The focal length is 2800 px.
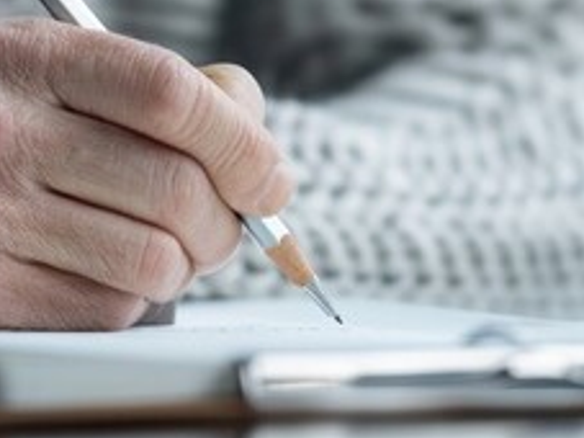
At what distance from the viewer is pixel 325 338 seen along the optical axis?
2.22ft

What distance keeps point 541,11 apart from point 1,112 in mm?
641

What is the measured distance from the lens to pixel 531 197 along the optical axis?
1.33 metres

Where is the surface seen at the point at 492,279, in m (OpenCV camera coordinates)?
(0.09, 0.03, 1.27)

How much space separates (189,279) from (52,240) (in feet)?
0.14

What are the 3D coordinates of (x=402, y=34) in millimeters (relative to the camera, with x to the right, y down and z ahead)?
(56, -93, 1410)

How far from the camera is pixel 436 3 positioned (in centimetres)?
141

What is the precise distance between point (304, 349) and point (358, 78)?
83cm

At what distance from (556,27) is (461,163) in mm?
153

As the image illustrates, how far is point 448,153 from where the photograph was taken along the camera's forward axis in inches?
51.0

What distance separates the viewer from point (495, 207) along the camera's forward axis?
1305 millimetres

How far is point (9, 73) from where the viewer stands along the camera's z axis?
2.73ft

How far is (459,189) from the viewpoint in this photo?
4.23 feet

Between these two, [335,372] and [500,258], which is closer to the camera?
[335,372]

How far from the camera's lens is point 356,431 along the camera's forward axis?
562 millimetres

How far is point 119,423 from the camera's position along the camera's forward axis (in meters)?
0.57

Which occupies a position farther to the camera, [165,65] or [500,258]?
[500,258]

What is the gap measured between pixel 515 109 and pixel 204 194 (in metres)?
0.56

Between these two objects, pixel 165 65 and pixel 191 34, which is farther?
pixel 191 34

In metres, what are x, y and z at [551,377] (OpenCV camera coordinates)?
(0.06, 0.03, 0.61)

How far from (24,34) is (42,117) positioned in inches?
1.0

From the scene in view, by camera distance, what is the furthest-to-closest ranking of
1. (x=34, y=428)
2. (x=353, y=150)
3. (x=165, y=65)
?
(x=353, y=150) > (x=165, y=65) > (x=34, y=428)

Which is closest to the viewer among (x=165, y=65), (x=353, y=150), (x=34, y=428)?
(x=34, y=428)
